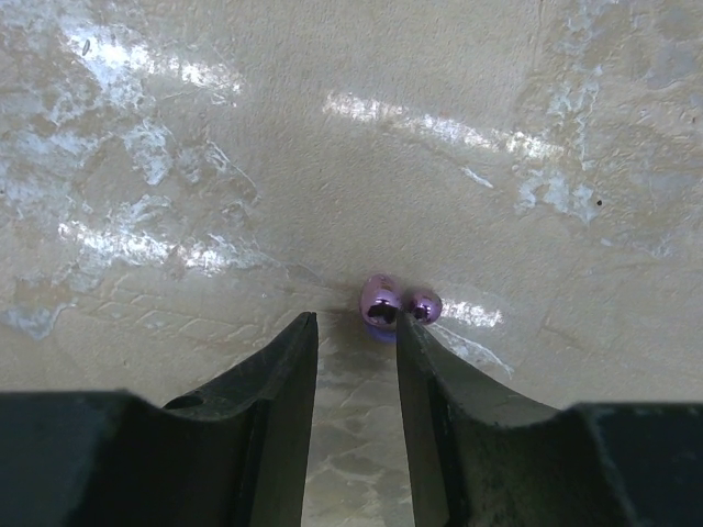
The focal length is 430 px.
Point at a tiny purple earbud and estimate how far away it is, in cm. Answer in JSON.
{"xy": [379, 302], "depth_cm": 15.1}
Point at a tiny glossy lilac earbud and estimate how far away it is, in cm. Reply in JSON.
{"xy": [423, 304], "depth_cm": 15.6}
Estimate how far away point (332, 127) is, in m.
0.15
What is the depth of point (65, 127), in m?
0.15
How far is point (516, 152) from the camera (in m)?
0.15
